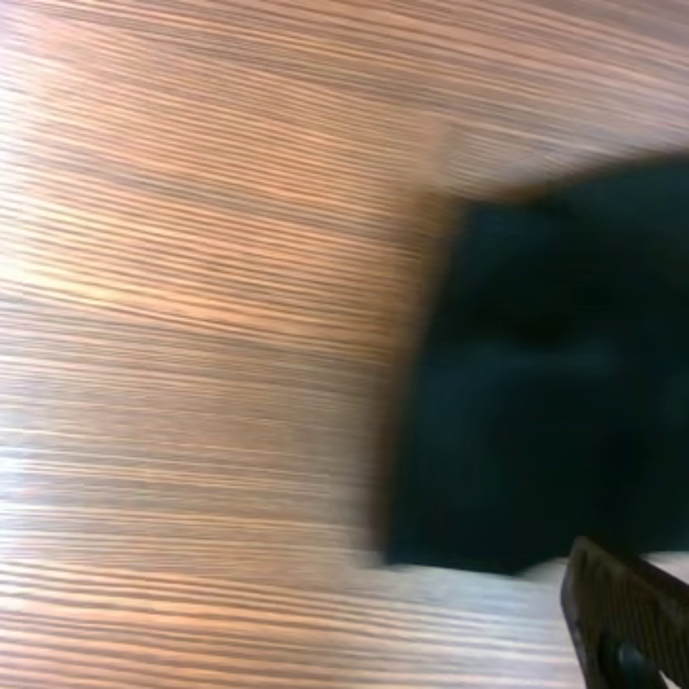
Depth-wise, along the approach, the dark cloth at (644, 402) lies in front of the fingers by 7 in.
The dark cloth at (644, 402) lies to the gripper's right.
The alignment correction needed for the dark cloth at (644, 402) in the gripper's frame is 7 in right and 3 in down.
